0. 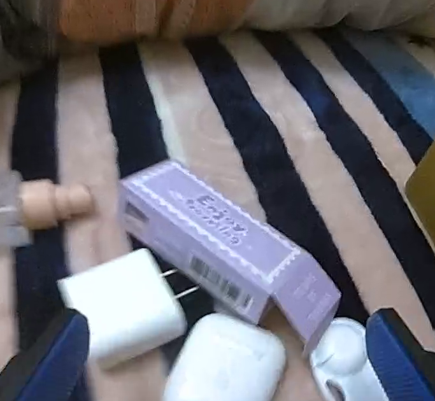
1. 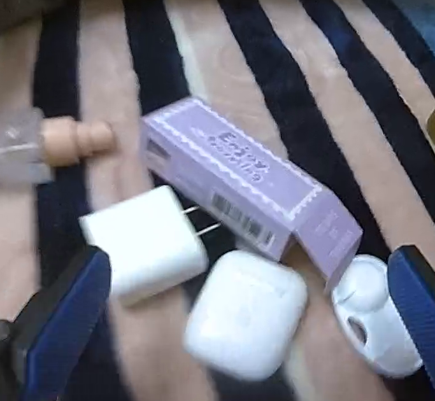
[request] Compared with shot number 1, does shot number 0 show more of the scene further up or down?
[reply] Up.
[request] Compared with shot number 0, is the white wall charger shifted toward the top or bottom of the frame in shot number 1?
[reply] Top.
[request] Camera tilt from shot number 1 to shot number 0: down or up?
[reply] Up.
